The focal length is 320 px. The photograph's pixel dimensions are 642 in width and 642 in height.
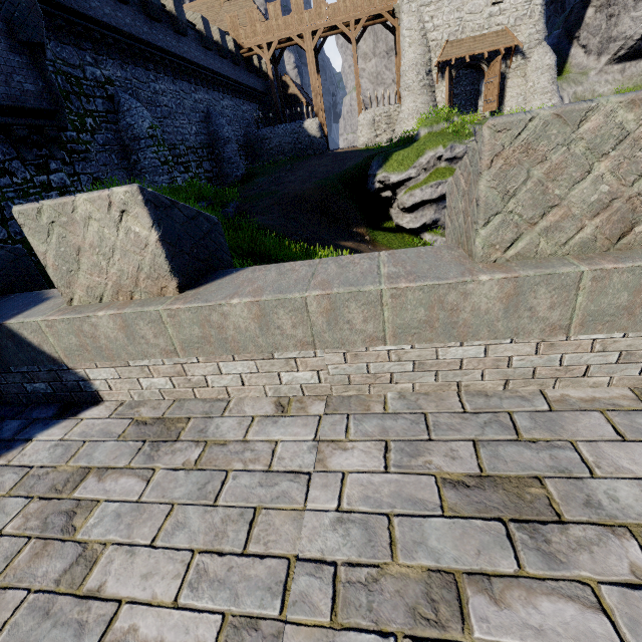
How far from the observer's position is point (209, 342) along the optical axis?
2.93 metres

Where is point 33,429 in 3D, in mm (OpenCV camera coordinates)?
(-2955, 1119, 3301)

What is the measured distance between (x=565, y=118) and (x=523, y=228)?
26.8 inches

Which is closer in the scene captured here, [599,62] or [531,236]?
[531,236]

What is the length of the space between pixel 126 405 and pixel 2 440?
123 cm

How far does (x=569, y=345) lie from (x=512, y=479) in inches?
45.0

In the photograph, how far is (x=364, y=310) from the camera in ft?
8.37

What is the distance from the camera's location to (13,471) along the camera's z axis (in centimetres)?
282

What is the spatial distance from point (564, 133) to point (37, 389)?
212 inches

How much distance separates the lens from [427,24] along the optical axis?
24828 millimetres

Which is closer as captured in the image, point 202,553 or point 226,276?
point 202,553

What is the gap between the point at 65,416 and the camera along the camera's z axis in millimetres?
3443

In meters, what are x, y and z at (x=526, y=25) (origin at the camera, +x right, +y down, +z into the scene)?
(15.35, -22.10, 24.02)

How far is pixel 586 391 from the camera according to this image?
2592 mm

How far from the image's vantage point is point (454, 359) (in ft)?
8.75

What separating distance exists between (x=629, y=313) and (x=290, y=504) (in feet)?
8.89

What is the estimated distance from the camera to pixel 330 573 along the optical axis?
5.77 ft

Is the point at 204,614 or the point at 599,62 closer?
the point at 204,614

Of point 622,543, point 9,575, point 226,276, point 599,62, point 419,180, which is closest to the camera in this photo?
point 622,543

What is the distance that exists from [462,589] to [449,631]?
20cm

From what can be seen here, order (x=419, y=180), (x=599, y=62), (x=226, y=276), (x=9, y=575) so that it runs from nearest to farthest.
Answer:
(x=9, y=575) → (x=226, y=276) → (x=419, y=180) → (x=599, y=62)

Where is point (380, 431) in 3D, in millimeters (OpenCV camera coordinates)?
(473, 879, 2545)

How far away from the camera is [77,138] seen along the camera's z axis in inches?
552
